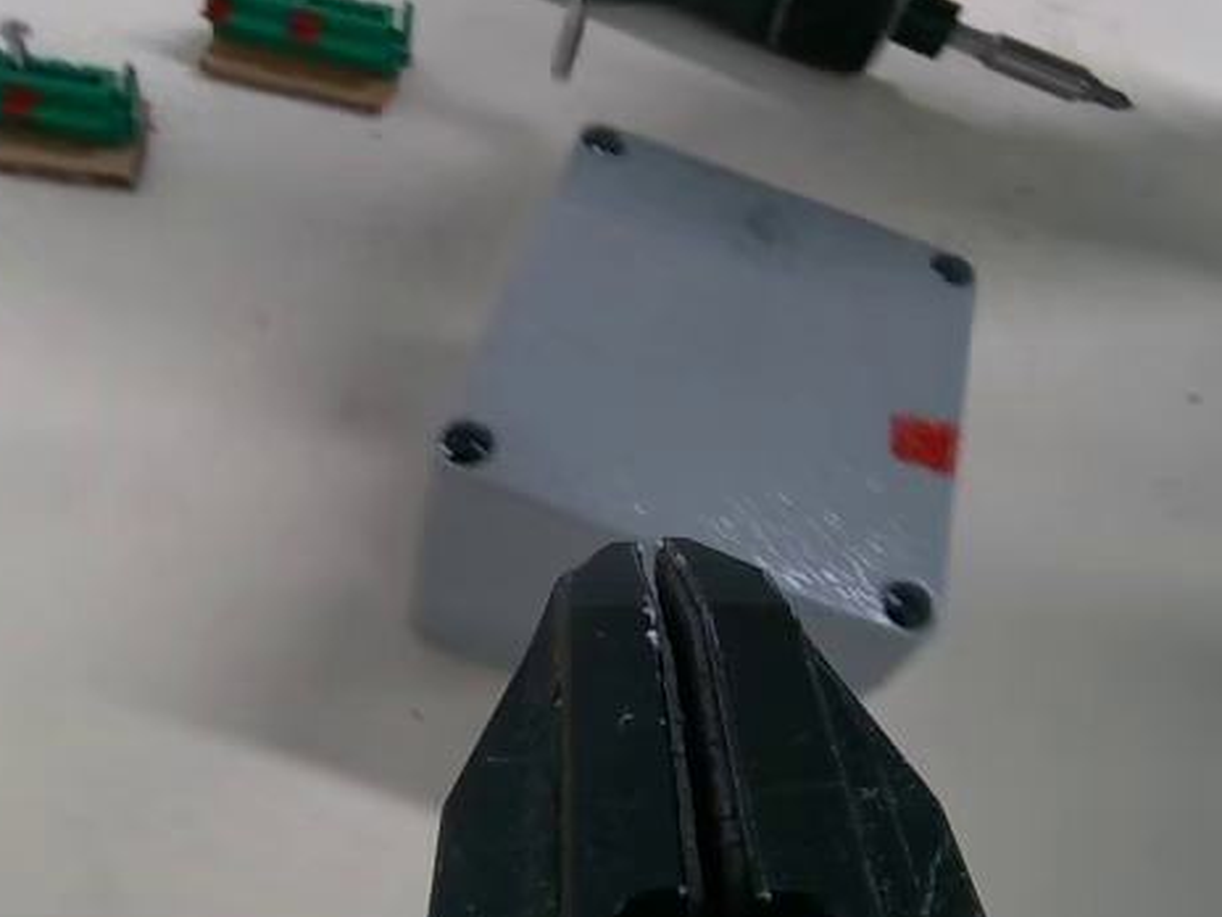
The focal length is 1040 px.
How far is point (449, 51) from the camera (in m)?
0.254
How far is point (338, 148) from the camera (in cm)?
23.0
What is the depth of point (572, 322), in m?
0.147
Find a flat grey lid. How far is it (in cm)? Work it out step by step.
Pixel: (722, 388)
Edge pixels: (510, 290), (952, 460)
Size in the image = sqrt((952 - 510)**2 + (460 - 290)**2) = 474 px
True size ~ 6.8 cm
Distance from the camera = focal length * true size / size in the image = 1040 * 6.8 / 474 = 14.9 cm
